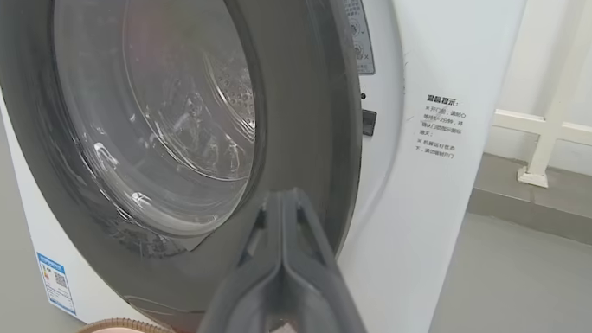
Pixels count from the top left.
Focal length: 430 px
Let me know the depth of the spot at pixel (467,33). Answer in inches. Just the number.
11.6

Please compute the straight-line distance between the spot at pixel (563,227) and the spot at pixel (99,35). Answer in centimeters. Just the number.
116.2

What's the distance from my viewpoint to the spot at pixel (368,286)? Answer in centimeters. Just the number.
41.9

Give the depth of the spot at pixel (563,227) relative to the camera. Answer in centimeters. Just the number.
112.7

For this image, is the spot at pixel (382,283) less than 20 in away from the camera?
yes

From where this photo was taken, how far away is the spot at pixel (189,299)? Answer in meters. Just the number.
0.455

